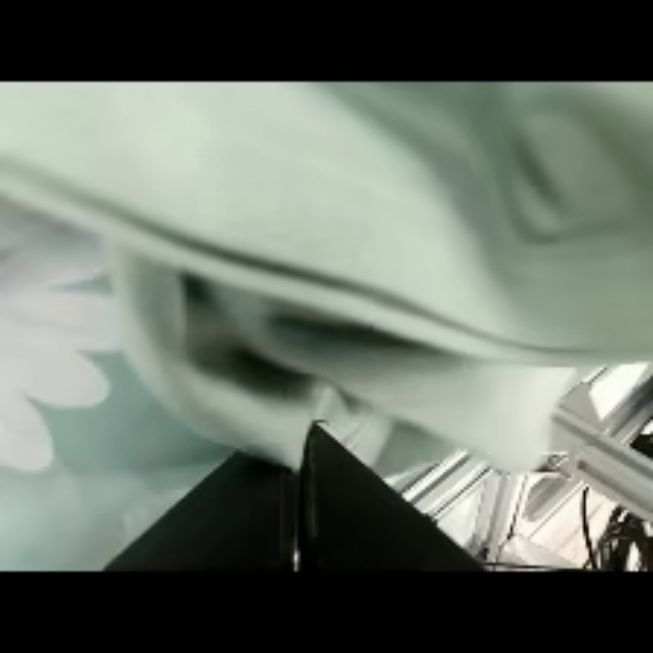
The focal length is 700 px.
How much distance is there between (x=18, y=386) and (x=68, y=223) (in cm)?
4.0

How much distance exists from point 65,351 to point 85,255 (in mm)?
24

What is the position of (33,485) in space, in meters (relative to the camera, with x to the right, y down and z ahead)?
(-0.069, 0.038, 0.177)

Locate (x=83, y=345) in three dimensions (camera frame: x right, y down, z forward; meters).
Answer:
(-0.052, 0.002, 0.166)

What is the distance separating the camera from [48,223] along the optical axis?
0.15m

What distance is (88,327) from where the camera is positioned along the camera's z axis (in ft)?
0.54

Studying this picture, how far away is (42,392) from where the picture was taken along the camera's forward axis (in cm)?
16.5

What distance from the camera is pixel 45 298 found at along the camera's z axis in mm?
154

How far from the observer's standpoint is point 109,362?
17.3 centimetres

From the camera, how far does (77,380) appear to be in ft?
0.56

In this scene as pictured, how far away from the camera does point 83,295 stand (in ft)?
0.52

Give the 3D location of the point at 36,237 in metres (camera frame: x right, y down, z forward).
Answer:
(-0.056, -0.021, 0.146)

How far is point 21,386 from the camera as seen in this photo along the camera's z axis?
0.528 ft

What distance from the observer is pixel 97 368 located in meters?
0.17
